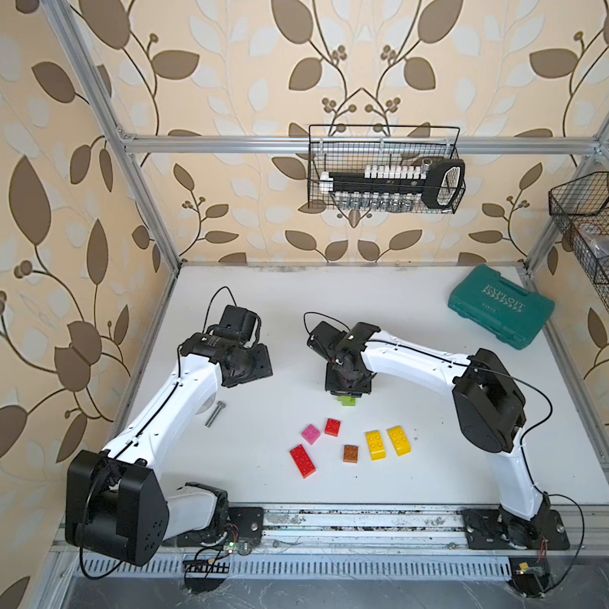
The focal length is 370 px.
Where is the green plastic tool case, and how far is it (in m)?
(504, 309), 1.051 m
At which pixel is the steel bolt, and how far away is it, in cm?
(219, 405), 91.5 cm
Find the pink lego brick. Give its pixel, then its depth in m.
(311, 434), 0.865 m
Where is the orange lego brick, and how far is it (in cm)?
(350, 452), 83.5 cm
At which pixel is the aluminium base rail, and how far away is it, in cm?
(300, 542), 74.3 cm
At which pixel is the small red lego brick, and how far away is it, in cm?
(332, 427), 87.1 cm
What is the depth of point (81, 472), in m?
0.408
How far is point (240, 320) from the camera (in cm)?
65.5
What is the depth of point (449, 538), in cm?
74.7
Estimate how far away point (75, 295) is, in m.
0.799
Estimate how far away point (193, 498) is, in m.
0.591
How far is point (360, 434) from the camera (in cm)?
87.7
